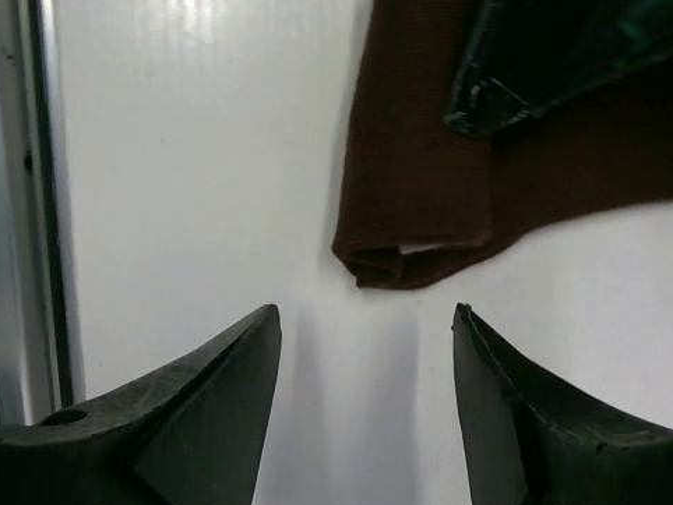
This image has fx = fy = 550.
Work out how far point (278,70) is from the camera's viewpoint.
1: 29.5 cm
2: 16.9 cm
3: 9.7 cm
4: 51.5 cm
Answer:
2: 16.9 cm
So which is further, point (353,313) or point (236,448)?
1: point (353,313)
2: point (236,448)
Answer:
1: point (353,313)
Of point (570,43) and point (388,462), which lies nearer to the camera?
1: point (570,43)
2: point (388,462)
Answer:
1: point (570,43)
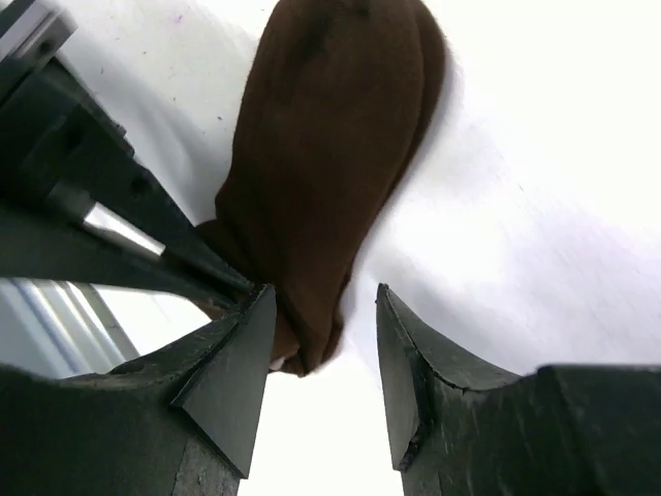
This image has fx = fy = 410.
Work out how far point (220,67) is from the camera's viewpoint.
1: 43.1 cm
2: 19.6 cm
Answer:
2: 19.6 cm
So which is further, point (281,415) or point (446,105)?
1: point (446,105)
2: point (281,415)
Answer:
2: point (281,415)
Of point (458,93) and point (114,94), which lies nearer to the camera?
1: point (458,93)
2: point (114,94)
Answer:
1: point (458,93)
